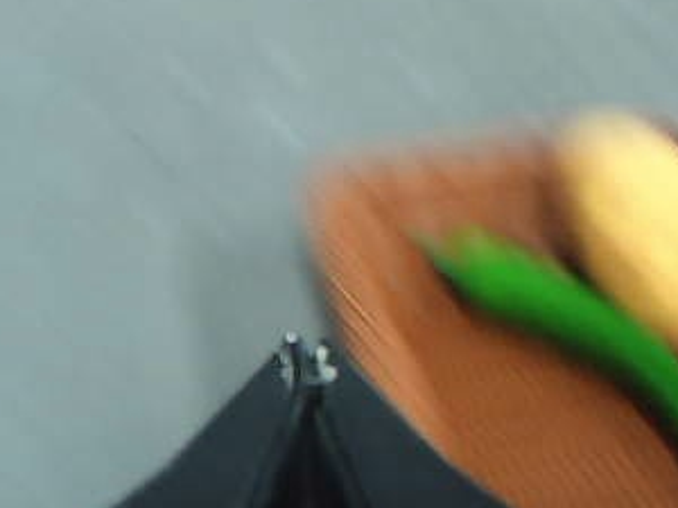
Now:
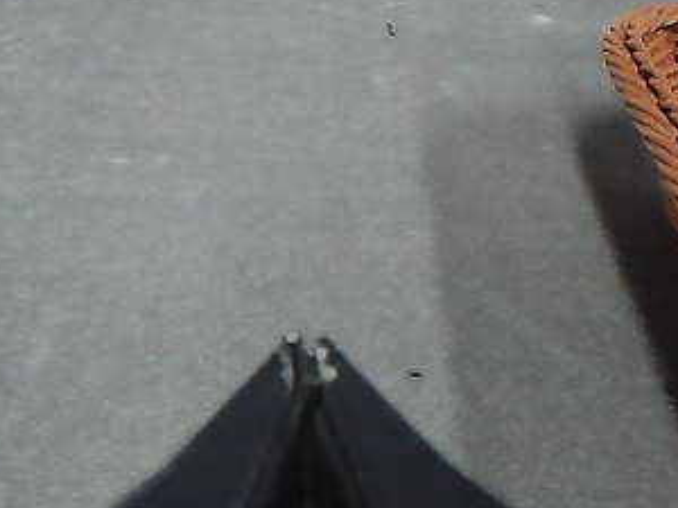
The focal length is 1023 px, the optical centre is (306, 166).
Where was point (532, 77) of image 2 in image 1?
[270, 189]
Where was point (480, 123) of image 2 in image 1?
[229, 243]
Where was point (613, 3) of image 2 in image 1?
[334, 100]
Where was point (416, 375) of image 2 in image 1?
hidden
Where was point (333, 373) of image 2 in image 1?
on the gripper
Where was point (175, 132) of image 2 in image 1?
out of view
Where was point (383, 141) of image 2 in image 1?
[151, 274]
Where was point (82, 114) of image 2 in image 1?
out of view
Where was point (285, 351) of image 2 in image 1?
on the gripper
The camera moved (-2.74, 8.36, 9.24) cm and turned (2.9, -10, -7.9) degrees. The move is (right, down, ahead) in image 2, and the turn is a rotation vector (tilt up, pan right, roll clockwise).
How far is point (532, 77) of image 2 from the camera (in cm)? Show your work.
Match in image 1: (270, 189)
Lens distortion: small
Without the rotation = (270, 189) rotated by (-2.9, 10, 7.9) degrees = (443, 248)
Disparity in y = 248 − 77 = 171 px
Pixels from centre = 248 − 166 = 82 px
Depth = (focal length × move down − pixels from centre × move ahead) ÷ disparity = (1023 × 8.36 − 82 × 9.24) ÷ 171 = (8552.28 − 757.68) ÷ 171 = 7794.6 ÷ 171 = 45.6 cm
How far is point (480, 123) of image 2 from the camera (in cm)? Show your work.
Match in image 1: (229, 243)
Lens distortion: small
Without the rotation = (229, 243) rotated by (-2.9, 10, 7.9) degrees = (394, 296)
Disparity in y = 296 − 123 = 173 px
Pixels from centre = 296 − 166 = 130 px
Depth = (focal length × move down − pixels from centre × move ahead) ÷ disparity = (1023 × 8.36 − 130 × 9.24) ÷ 173 = (8552.28 − 1201.2) ÷ 173 = 7351.08 ÷ 173 = 42.5 cm
